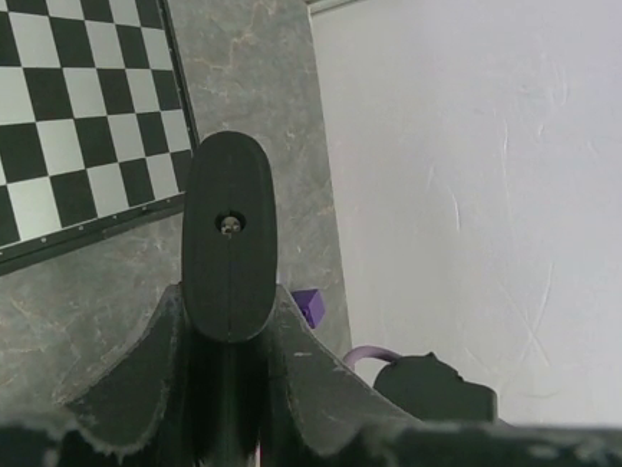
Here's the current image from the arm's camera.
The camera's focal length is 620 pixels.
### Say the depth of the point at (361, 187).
0.949 m

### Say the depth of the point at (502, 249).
0.879 m

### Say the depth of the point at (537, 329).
0.860 m

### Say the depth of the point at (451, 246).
0.902 m

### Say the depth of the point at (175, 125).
0.529 m

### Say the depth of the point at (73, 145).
0.408 m

